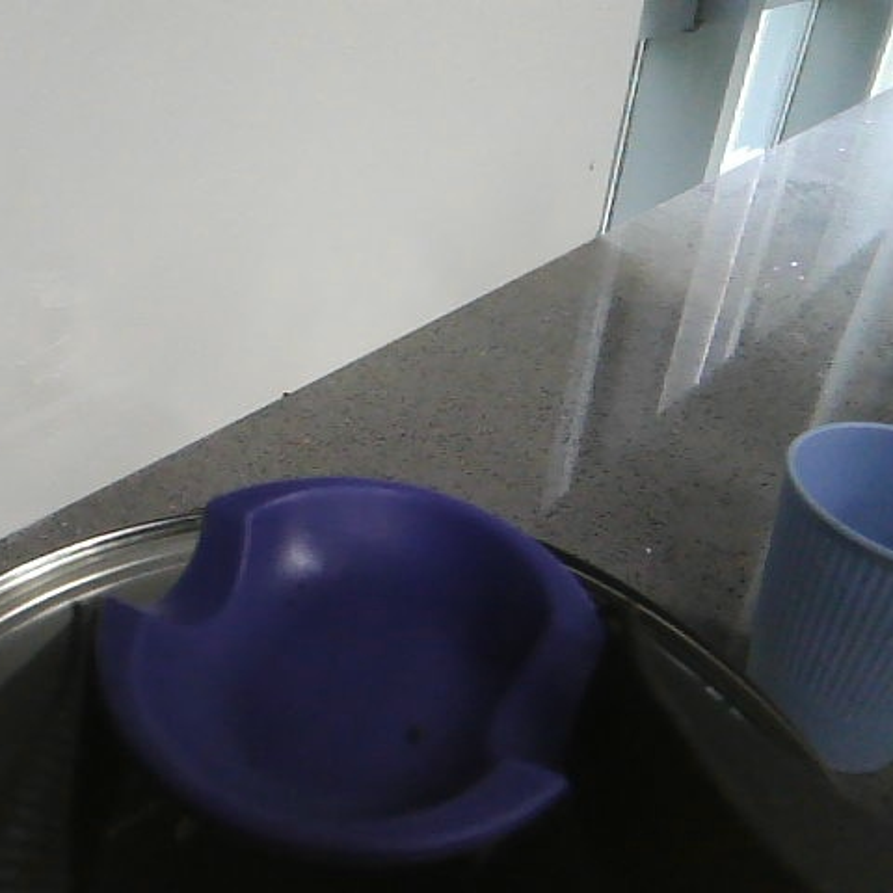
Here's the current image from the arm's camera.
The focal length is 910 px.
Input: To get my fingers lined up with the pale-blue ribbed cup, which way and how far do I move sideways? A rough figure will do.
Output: right by 6 inches
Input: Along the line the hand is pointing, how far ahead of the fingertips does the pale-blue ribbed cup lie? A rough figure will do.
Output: about 6 inches
